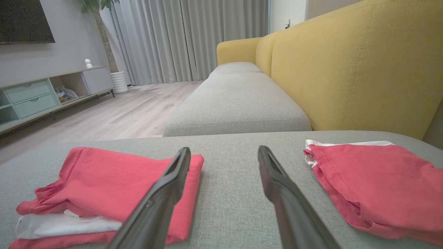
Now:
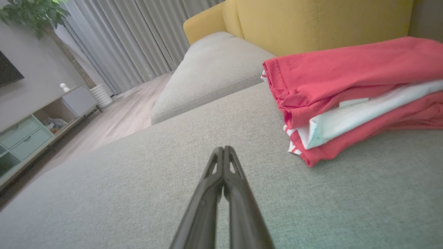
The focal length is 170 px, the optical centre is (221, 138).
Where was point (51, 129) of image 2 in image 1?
[60, 97]
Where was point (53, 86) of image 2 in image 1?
[77, 59]
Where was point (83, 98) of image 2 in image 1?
[102, 79]
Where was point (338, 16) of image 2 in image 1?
[370, 94]
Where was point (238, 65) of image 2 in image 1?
[263, 105]
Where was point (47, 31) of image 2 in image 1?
[93, 9]
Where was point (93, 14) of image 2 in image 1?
[140, 8]
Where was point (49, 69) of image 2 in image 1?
[80, 42]
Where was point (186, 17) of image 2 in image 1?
[222, 38]
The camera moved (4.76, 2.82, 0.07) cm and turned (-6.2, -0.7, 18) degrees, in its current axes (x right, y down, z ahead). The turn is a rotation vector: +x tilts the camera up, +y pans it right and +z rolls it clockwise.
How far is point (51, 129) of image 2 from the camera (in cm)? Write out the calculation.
In image 1: (60, 97)
Lens distortion: too large to triangulate
Depth: about 204.5 cm
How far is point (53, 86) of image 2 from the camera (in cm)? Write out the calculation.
In image 1: (77, 59)
Lens distortion: too large to triangulate
Depth: about 240.0 cm
